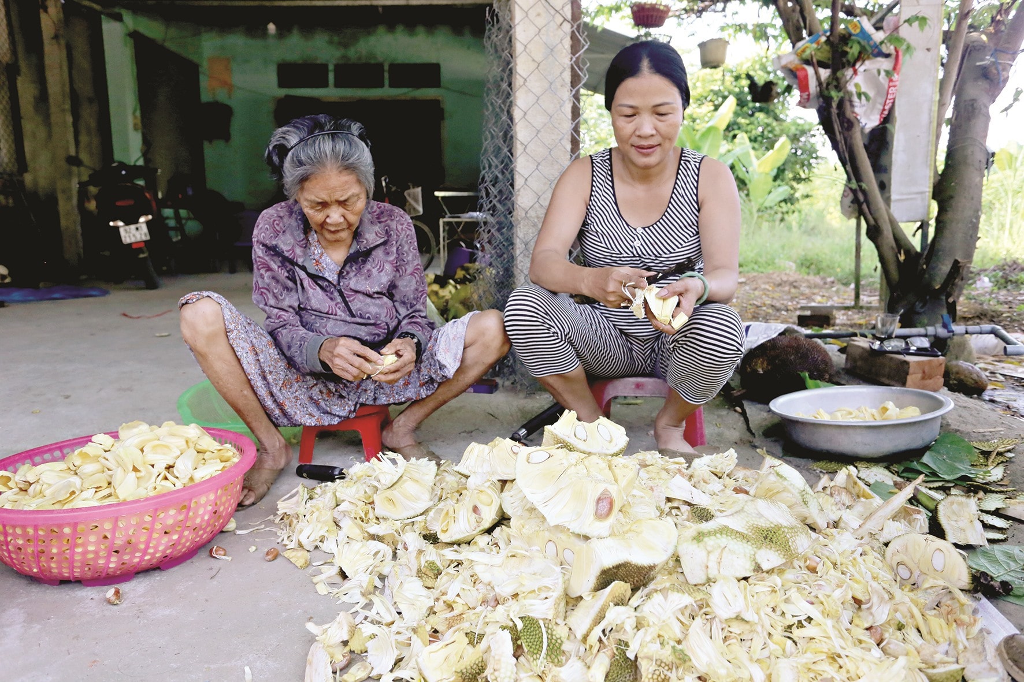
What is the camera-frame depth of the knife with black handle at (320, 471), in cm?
214.5
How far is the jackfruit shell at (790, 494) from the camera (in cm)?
172.9
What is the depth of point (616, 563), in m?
1.392
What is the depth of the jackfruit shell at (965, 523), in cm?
177.1
